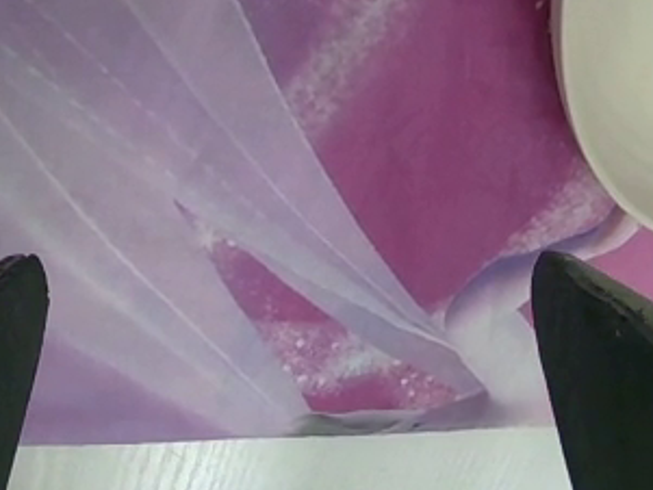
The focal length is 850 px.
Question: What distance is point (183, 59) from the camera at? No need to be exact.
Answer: Looks like 21 cm.

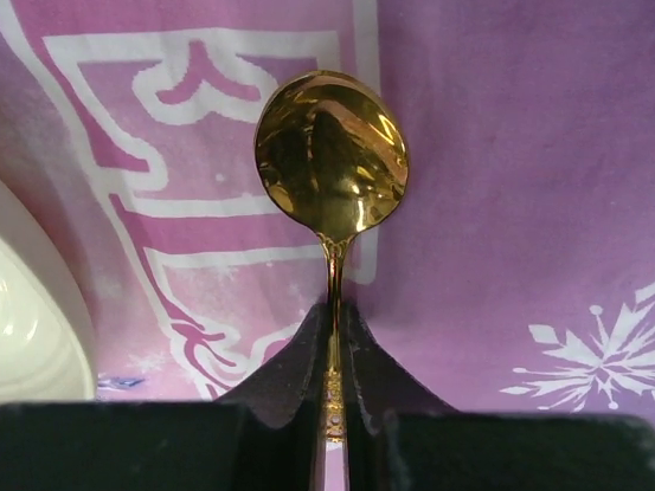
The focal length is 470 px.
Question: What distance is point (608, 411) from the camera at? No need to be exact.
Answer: Looks like 17 cm.

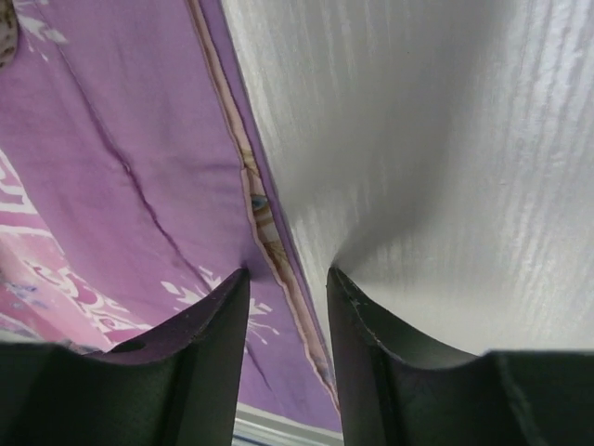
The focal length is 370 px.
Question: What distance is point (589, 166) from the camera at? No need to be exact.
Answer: Looks like 9 cm.

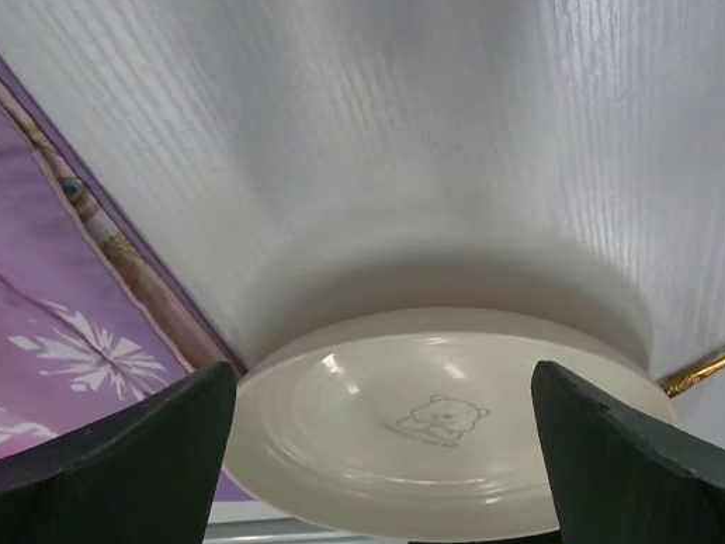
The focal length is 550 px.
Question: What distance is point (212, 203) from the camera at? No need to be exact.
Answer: Looks like 17 cm.

